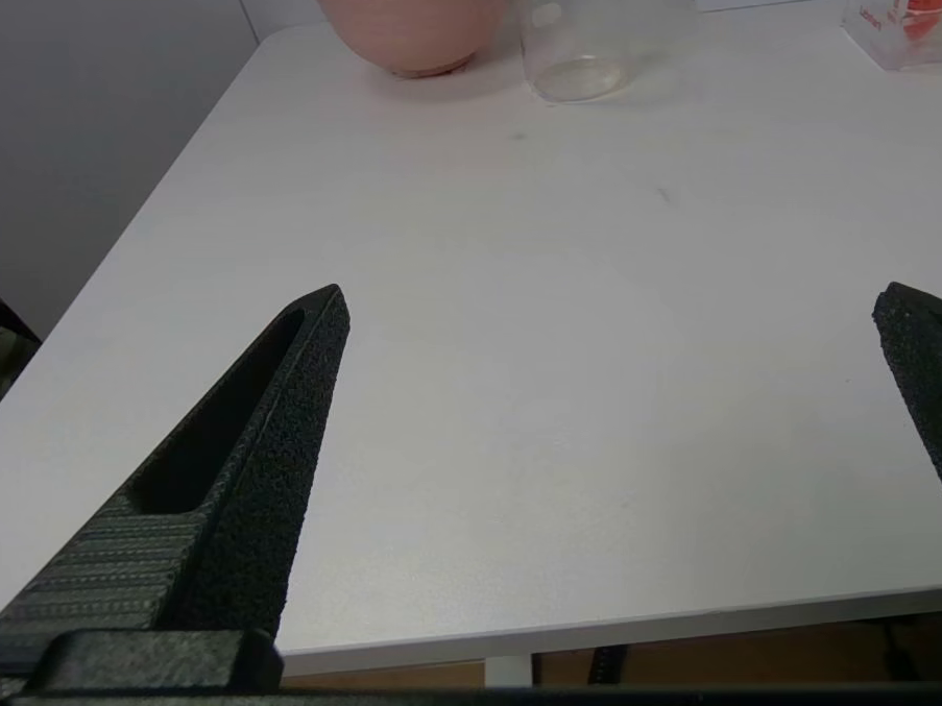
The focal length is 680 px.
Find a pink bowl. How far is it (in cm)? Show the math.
Position in the image: (414, 5)
Edge pixels: (325, 16), (502, 16)
Apparent size = 502 - 325 = 177 px
Physical size ≈ 12.4 cm
Distance from the camera = focal length * physical size / apparent size = 680 * 12.4 / 177 = 47.6 cm
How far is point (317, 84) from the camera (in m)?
0.512
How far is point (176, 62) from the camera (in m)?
0.655
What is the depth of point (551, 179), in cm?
38.6
